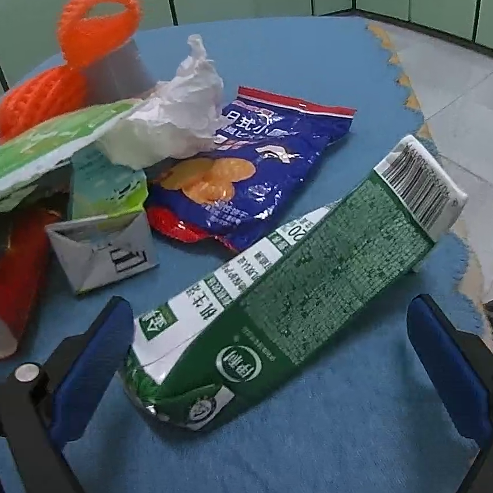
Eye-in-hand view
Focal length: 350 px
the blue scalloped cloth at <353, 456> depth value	8.7 cm
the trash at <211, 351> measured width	4.4 cm
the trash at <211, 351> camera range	10.2 cm
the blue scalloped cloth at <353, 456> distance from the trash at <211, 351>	5.9 cm
